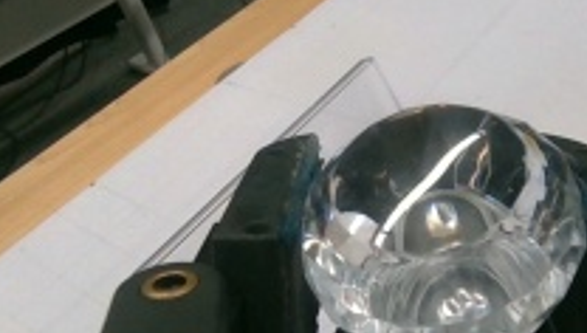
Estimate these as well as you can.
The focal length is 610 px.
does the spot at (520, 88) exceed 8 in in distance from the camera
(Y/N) Y.
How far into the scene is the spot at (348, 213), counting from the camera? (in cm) Roughly 9 cm.
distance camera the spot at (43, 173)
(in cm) Roughly 47 cm.
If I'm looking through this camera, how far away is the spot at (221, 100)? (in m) Roughly 0.45 m.
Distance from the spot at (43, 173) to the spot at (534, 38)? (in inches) Roughly 14 in.
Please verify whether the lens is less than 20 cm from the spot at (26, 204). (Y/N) N.
